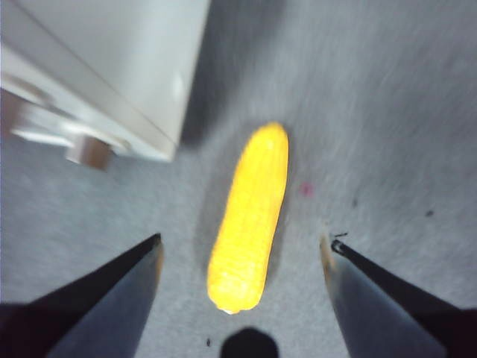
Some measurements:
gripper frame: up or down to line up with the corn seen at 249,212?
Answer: You'd move down.
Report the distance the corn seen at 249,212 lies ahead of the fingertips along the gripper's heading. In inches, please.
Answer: That'd be 3.4 in.
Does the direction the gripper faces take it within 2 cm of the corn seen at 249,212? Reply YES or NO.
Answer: NO
